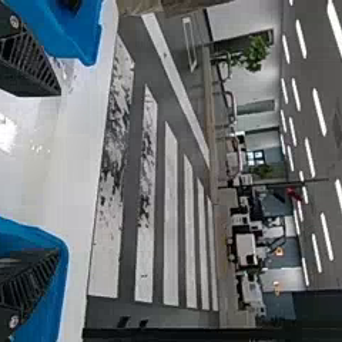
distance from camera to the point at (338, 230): 22.4ft
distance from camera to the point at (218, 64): 32.1ft
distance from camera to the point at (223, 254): 23.8ft
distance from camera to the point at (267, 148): 32.6ft
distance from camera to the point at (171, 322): 10.9ft
